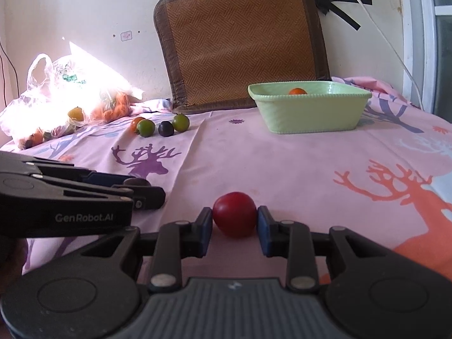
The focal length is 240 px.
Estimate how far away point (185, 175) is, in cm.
23.1
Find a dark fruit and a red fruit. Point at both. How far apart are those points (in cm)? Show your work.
Dark fruit: pixel (165, 128), depth ≈ 34.3 cm
Red fruit: pixel (234, 211), depth ≈ 13.4 cm
Gap in the image plane ≈ 12.7 cm
Depth gap = 34.3 - 13.4 = 20.9 cm
Total distance = √(gap in the image plane² + depth gap²) = √(12.7² + 20.9²) = 24.5 cm
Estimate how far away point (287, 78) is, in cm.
53.7
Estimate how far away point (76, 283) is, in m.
0.047
